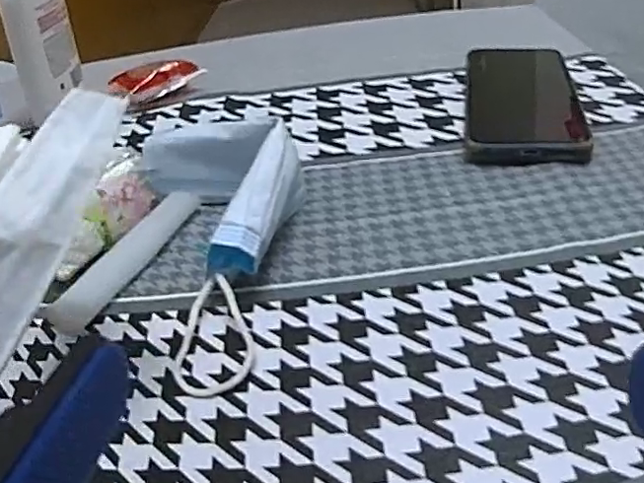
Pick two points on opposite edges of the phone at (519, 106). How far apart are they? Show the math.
Physical size ≈ 7.8 cm
Opposite edges: (465, 106), (582, 106)
Size in pixels = 582 - 465 = 117 px
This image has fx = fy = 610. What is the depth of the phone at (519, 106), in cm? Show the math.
Depth = focal length × physical size / size in pixels = 610 × 7.8 / 117 = 40.7 cm
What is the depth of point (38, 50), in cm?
43.2
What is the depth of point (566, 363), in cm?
22.0
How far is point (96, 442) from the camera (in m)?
0.091
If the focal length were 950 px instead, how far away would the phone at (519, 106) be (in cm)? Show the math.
Depth = focal length × physical size / size in pixels = 950 × 7.8 / 117 = 63.3 cm
